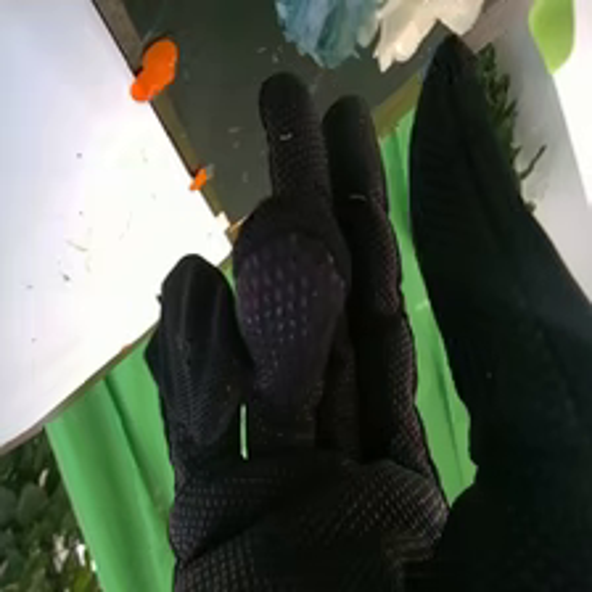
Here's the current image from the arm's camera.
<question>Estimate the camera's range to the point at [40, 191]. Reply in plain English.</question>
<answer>Along the camera's viewing axis, the point at [40, 191] is 138 millimeters out.</answer>
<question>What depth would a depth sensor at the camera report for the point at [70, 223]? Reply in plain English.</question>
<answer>The distance between the camera and the point at [70, 223] comes out to 165 millimeters.</answer>
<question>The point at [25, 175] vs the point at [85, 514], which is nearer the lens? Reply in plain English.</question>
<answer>Looking at the point at [25, 175] and the point at [85, 514], the camera sits closer to the point at [25, 175].</answer>
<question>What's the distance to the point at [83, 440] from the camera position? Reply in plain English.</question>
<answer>The point at [83, 440] is at a depth of 1203 millimeters.</answer>
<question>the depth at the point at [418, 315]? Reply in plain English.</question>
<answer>The point at [418, 315] is at a depth of 1328 millimeters.</answer>
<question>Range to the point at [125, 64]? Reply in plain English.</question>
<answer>Along the camera's viewing axis, the point at [125, 64] is 120 millimeters out.</answer>
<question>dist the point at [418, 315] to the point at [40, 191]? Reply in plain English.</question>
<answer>The distance of the point at [418, 315] from the point at [40, 191] is about 1361 millimeters.</answer>
